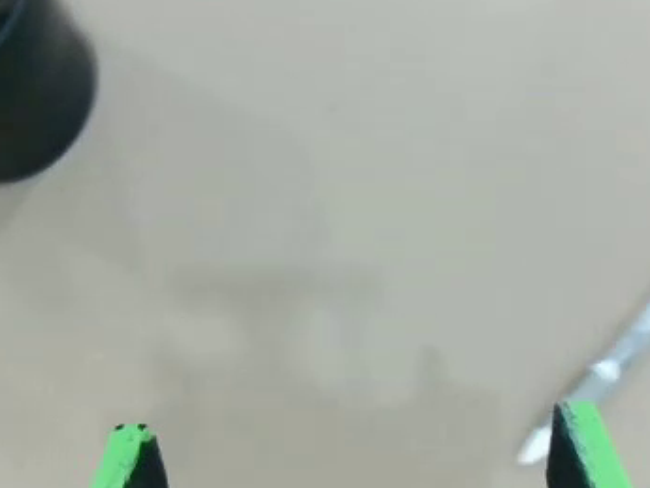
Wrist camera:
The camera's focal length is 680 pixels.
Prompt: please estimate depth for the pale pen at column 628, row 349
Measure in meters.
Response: The camera is 0.283 m from the pale pen at column 628, row 349.

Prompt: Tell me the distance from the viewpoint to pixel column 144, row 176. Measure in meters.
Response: That's 0.271 m.

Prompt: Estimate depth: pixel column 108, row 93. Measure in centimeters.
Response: It's roughly 27.3 cm from the lens.

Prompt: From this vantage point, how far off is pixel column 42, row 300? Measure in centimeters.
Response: Its depth is about 26.0 cm.

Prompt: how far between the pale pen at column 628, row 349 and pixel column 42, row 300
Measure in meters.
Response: About 0.252 m, straight-line.

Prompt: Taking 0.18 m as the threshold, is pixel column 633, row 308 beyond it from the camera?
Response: Yes.

